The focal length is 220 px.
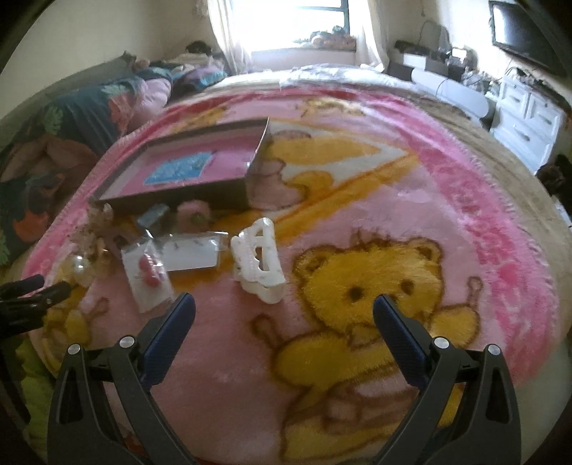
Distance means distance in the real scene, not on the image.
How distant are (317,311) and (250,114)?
551mm

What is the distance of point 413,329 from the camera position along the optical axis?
74 mm

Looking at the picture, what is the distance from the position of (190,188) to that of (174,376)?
0.651 feet

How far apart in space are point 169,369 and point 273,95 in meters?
0.764

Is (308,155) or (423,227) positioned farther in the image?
(308,155)

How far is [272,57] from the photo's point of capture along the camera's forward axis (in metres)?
2.086

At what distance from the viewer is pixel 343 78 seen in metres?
0.893

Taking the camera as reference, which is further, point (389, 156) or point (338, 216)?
point (389, 156)

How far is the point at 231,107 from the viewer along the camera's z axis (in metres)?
0.612

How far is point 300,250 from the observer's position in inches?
8.15

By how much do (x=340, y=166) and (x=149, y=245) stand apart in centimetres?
26.9

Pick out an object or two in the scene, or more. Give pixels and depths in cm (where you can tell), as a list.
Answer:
- white dresser (529, 118)
- window (301, 24)
- TV (525, 32)
- pink bear blanket (393, 221): 22.1 cm

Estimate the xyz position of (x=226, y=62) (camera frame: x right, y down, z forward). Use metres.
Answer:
(-0.679, -2.029, 1.921)

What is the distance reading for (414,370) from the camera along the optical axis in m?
0.061

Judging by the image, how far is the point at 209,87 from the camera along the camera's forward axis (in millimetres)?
1116

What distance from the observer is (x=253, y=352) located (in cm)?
14.2

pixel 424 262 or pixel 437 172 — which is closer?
pixel 424 262

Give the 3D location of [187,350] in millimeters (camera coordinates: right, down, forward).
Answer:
(-76, 91, 143)
